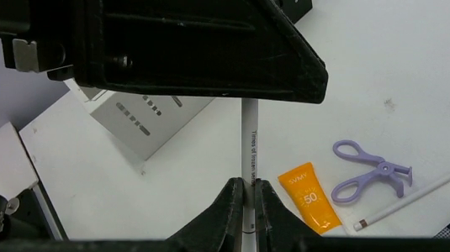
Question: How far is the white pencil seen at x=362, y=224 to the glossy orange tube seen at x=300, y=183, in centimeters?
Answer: 8.2 centimeters.

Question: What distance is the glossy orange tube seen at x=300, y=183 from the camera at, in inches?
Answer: 15.5 inches.

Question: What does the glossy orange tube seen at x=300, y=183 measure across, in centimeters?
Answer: 3.4 centimeters.

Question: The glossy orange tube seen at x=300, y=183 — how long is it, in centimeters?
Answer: 8.5 centimeters.

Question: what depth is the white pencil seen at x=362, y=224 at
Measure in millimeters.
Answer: 359 millimeters.

